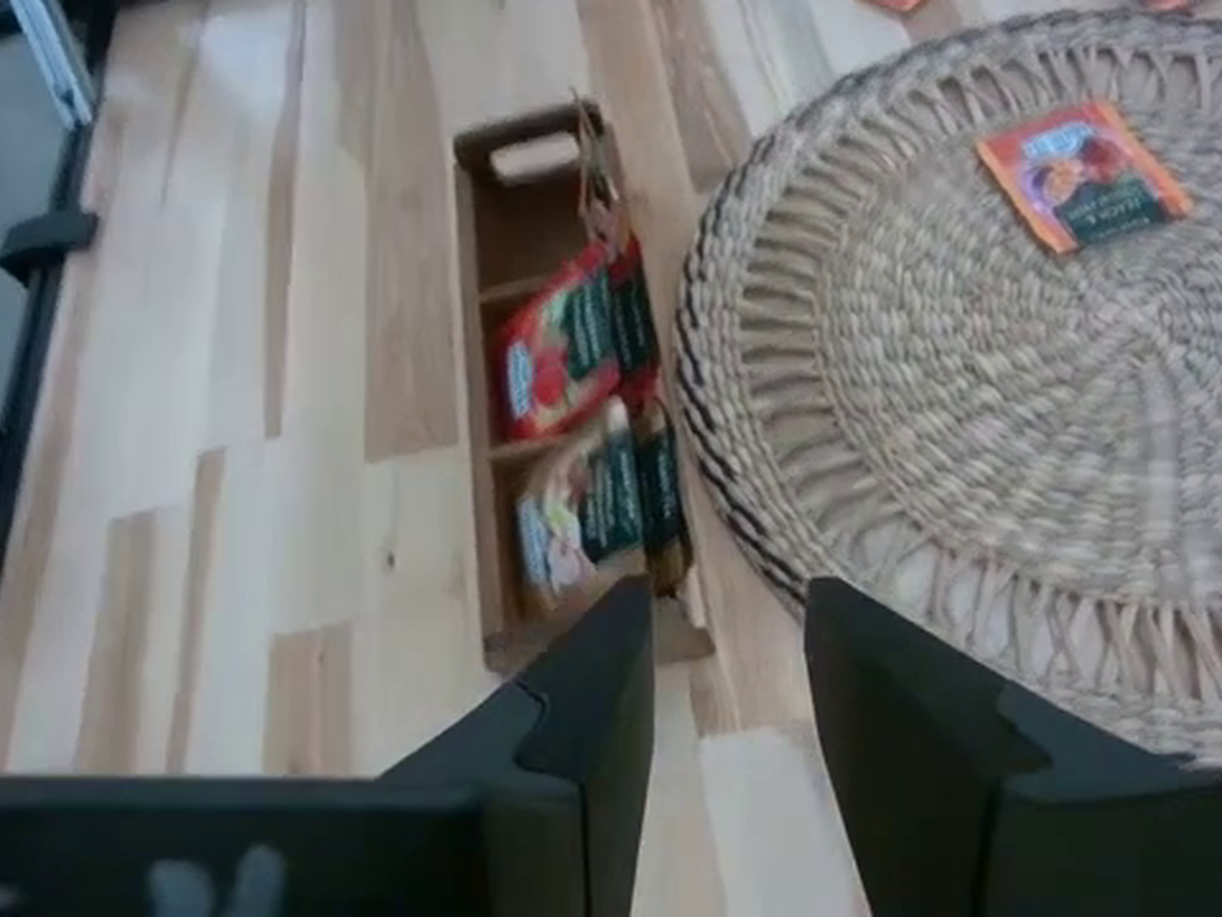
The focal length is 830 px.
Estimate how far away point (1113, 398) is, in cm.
33.6
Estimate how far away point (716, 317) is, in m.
0.385
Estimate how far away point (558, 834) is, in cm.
5.2
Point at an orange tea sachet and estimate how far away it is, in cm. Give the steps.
Location: (1075, 169)
Edge pixels: (1014, 205), (1146, 152)
Apparent size = √((1146 - 1014)² + (205 - 152)²) = 142 px
Physical size ≈ 6.7 cm
Depth = focal length · physical size / apparent size = 830 · 6.7 / 142 = 39.2 cm
